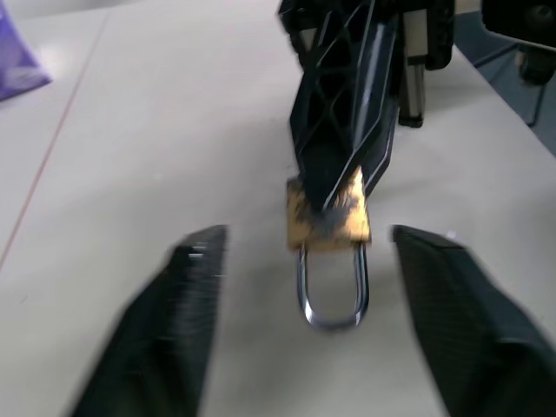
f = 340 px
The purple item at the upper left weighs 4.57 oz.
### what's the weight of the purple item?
The purple item weighs 4.57 oz.

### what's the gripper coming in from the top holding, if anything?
It's holding a brass padlock by its body.

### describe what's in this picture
A black lattice-patterned gripper holds a brass padlock over a white surface with a red line, with two blurry dark fingers at the bottom and something purple at the upper left.

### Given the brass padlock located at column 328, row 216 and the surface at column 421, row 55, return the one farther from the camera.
the surface at column 421, row 55

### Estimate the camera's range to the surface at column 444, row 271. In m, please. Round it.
about 0.07 meters

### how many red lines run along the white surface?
There is one red line.

